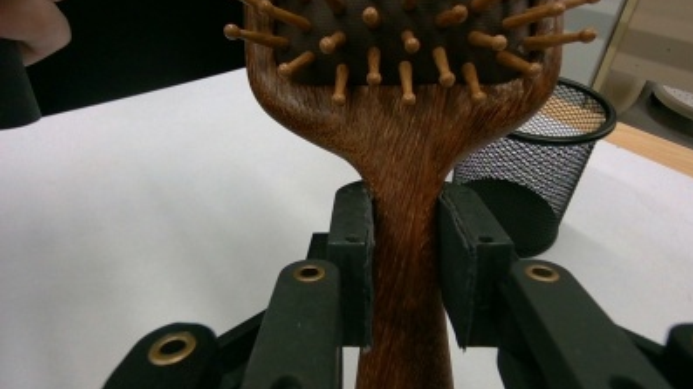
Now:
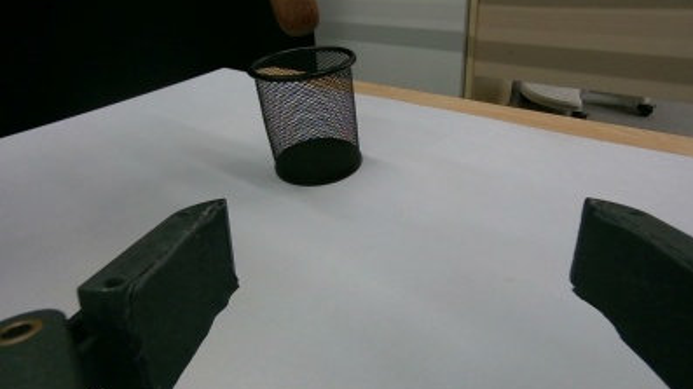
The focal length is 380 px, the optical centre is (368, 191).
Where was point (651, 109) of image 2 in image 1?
out of view
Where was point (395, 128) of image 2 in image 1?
[592, 179]
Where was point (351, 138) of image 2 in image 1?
[569, 211]
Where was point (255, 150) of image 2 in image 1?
hidden
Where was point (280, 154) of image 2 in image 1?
hidden
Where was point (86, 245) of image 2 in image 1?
[235, 288]
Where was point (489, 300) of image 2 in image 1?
out of view
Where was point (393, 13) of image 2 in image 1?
out of view
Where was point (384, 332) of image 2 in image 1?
out of view
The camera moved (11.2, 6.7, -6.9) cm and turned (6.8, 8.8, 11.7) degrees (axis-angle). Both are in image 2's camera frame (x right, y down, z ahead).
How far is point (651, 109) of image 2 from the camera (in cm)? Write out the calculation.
In image 1: out of view, so can't triangulate
Depth ≈ 179.2 cm
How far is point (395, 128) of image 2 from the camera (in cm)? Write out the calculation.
In image 1: (592, 179)
Lens distortion: small
With the camera's turn undone = (592, 179) rotated by (-6.8, -8.8, -11.7) degrees = (517, 187)
Shift in x = 517 − 395 = 122 px
Pixels from centre = 517 − 368 = 149 px
Depth = (focal length × move right − pixels from centre × move ahead) / shift = (380 × 11.2 − 149 × (-6.9)) / 122 = (4256 − (-1028.1)) / 122 = 5284.1 / 122 = 43.3 cm
